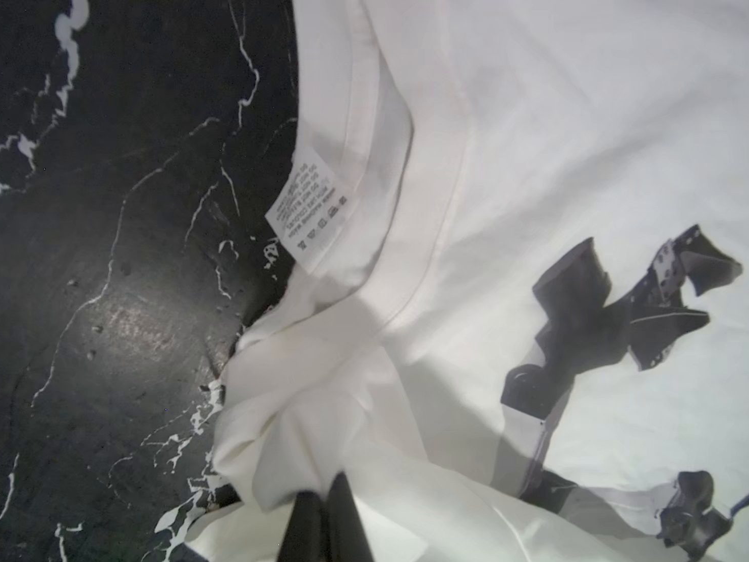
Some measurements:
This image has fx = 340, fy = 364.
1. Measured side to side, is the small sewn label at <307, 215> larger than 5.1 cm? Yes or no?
no
